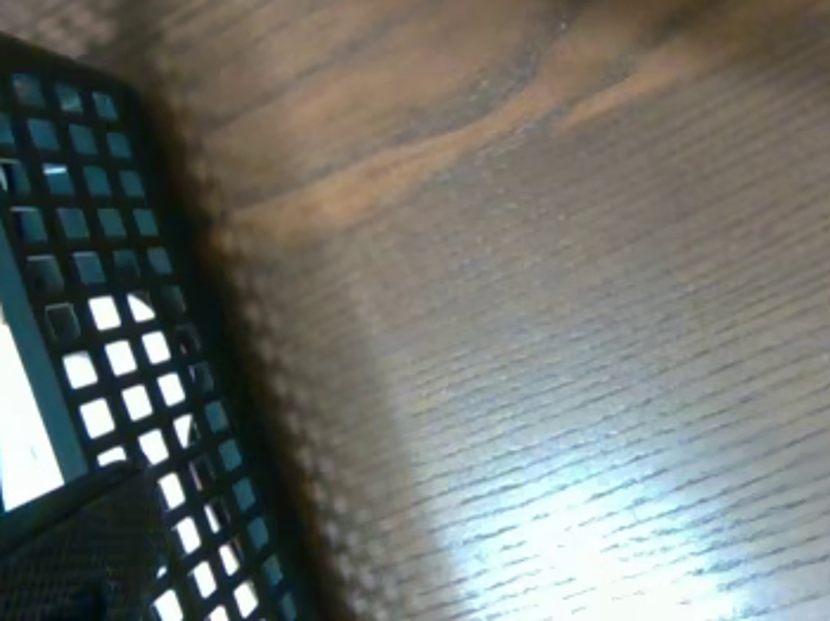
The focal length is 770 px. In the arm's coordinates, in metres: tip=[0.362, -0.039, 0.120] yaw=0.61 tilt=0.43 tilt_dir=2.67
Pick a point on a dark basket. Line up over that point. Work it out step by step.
Dark basket: at (124, 254)
Going straight down, the gripper lands at: (613, 350)
Error right in the image ≈ -0.130 m
Error up in the image ≈ 0.026 m
Image right, in the arm's axes = (cos(yaw), sin(yaw)) = (cos(0.61), sin(0.61)) = (0.820, 0.573)
Image up, in the arm's axes = (-sin(yaw), cos(yaw)) = (-0.573, 0.820)
Move = error right · image right + error up · image up = -0.130 · (0.820, 0.573) + 0.026 · (-0.573, 0.820) = (-0.121, -0.053) m
New position = tip + move = (0.362, -0.039) + (-0.121, -0.053) = (0.241, -0.092) m
Length of the move = √((-0.121)² + (-0.053)²) = 0.132 m
Lined up already (within 0.02 m)? 0.132 ≥ 0.02, so no
